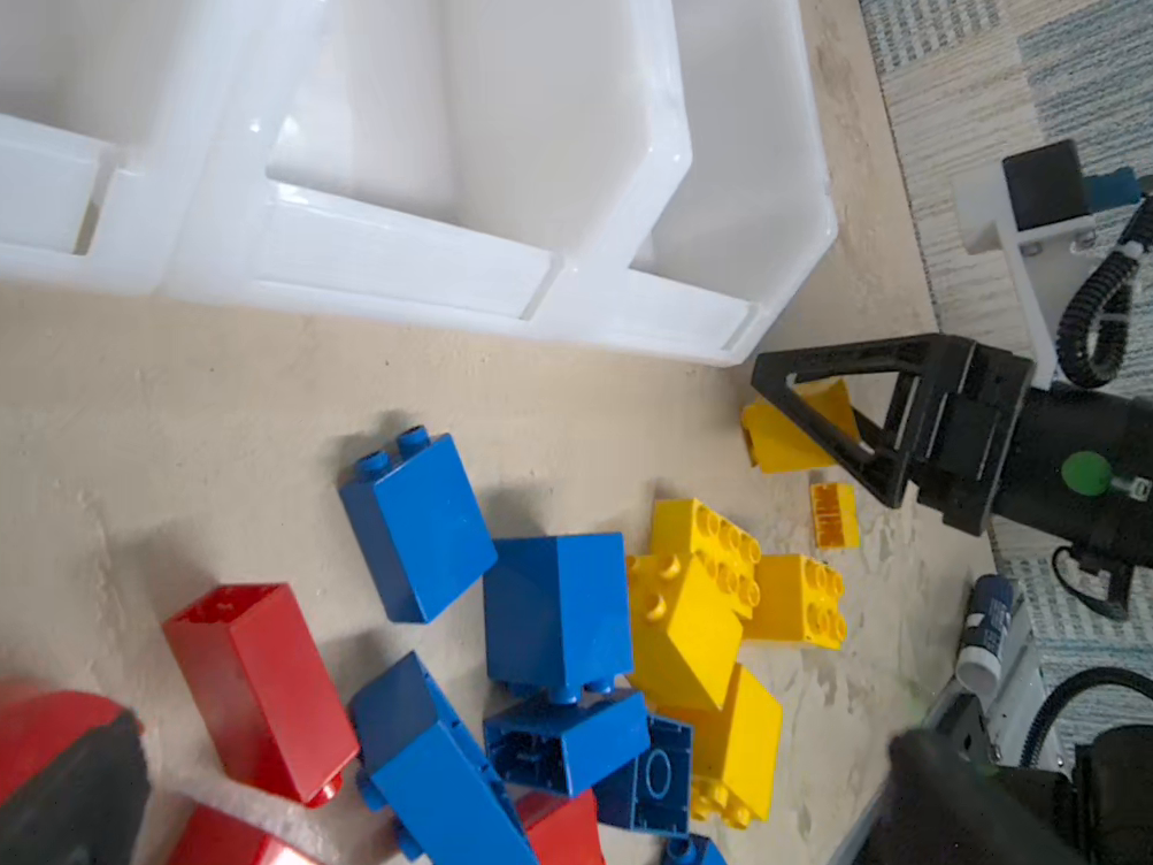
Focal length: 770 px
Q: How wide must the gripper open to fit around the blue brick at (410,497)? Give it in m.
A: 0.03
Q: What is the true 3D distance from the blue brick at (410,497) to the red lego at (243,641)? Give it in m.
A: 0.06
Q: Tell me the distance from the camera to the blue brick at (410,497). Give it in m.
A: 0.21
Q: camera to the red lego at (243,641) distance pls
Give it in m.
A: 0.15
